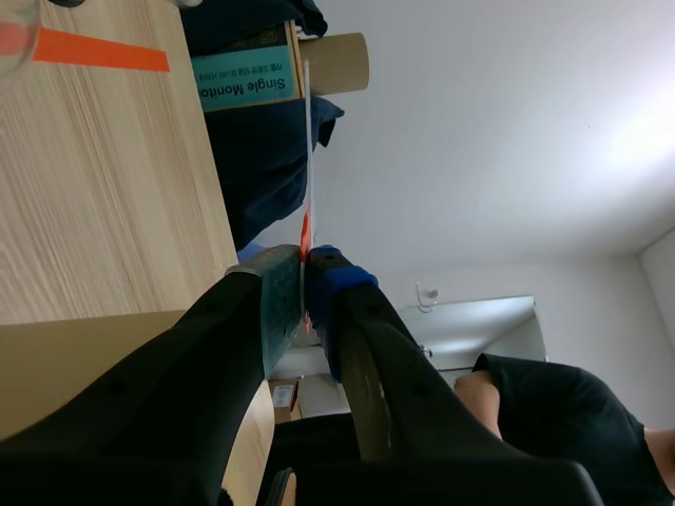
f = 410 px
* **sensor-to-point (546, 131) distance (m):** 1.4
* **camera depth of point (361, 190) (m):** 1.7
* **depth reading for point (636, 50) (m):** 1.1
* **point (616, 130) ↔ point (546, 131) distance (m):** 0.2
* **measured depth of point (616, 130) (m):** 1.4
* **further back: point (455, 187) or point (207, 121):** point (455, 187)
